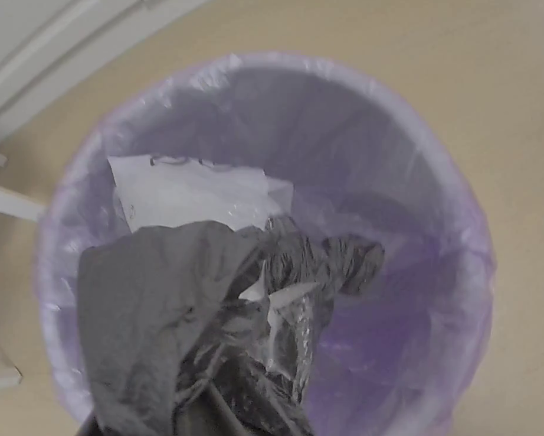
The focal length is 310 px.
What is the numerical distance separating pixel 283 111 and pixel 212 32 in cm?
40.0

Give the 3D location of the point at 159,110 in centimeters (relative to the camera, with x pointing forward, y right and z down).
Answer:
(16.7, -6.4, -6.4)

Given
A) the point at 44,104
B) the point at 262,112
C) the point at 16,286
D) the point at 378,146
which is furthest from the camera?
the point at 44,104

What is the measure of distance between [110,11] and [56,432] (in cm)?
73.5

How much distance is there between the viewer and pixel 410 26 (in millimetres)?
398

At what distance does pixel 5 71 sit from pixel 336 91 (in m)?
0.604

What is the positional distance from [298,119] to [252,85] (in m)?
0.031

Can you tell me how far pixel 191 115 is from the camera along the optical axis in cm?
17.5

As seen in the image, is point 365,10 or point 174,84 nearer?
point 174,84

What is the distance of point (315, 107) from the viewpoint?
162 millimetres

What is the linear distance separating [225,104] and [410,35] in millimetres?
366

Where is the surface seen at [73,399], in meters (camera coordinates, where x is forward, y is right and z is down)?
(0.128, -0.098, 0.103)

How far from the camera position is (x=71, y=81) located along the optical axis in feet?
1.645

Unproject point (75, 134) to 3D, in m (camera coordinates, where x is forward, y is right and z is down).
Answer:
(0.486, -0.366, -0.162)

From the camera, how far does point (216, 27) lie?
46.7 centimetres

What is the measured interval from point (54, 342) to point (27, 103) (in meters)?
0.615

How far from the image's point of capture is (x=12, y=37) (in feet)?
1.108

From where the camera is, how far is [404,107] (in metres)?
0.134

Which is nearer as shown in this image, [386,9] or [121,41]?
[386,9]

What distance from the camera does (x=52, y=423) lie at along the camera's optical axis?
0.366m

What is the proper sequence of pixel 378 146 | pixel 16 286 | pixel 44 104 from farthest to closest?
pixel 44 104 → pixel 16 286 → pixel 378 146

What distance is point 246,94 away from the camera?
168mm

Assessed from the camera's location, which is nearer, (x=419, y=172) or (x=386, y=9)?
(x=419, y=172)
